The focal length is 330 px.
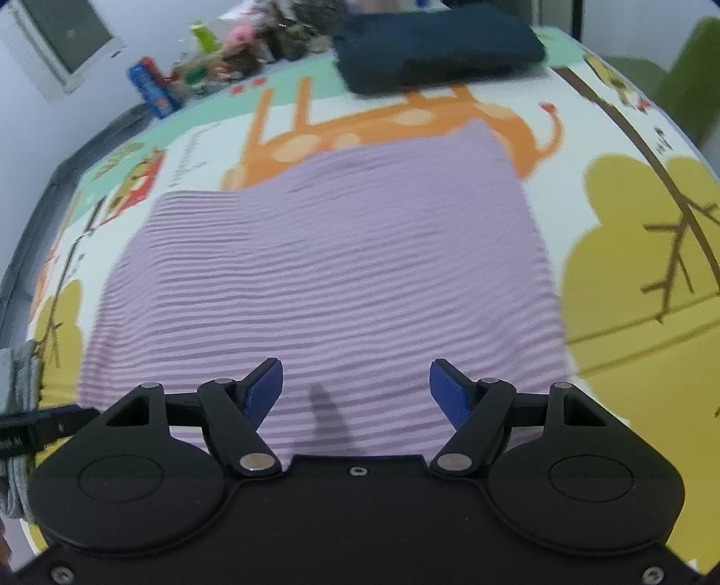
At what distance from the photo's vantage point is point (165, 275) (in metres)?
0.27

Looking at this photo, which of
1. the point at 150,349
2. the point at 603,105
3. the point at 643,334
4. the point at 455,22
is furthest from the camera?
the point at 455,22

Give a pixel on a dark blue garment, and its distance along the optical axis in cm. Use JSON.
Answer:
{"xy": [437, 50], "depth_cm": 33.7}

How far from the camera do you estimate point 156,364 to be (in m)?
0.23

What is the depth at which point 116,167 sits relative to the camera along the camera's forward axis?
1.869 feet

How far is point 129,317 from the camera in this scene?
27.0 cm

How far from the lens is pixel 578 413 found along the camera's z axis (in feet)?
0.23

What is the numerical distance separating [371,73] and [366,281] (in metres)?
0.29

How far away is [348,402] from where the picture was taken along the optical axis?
19.7cm

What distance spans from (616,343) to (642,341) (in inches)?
0.96

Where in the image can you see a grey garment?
[20, 374]

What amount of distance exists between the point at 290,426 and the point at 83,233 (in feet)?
1.94

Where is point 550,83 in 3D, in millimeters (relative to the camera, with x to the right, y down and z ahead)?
(256, -270, 334)

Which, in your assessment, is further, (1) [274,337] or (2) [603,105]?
(2) [603,105]

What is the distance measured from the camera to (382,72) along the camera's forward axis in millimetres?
356

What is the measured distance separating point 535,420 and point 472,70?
42.9 centimetres

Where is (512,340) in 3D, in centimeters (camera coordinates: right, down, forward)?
(8.9, 3.1, 17.8)

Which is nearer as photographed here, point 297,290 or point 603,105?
point 297,290

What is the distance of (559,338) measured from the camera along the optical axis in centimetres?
16.9
